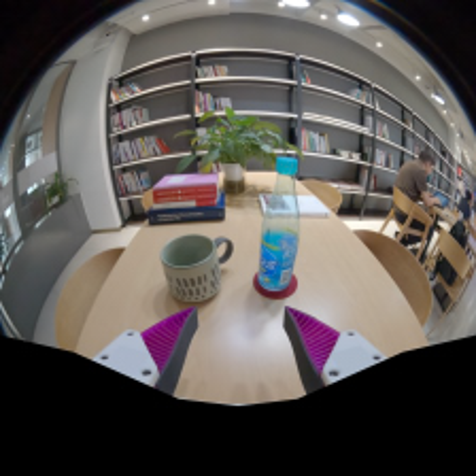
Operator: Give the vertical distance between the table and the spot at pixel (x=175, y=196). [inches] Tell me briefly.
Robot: Its height is 3.4 inches.
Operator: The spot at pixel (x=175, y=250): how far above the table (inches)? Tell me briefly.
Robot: It's 2.8 inches up.
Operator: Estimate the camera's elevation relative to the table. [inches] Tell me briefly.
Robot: The camera is at 10.4 inches.
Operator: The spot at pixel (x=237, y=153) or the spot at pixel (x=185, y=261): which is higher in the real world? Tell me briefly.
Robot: It's the spot at pixel (x=237, y=153).
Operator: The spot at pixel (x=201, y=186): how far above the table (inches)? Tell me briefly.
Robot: Its height is 4.3 inches.
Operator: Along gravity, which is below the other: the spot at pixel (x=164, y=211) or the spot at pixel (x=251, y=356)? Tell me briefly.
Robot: It's the spot at pixel (x=251, y=356).
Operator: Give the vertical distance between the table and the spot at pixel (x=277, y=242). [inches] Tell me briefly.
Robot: Its height is 4.4 inches.
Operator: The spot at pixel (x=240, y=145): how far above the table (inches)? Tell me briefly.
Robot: Its height is 8.5 inches.
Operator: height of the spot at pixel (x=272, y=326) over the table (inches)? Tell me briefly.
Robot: It's 0.0 inches up.
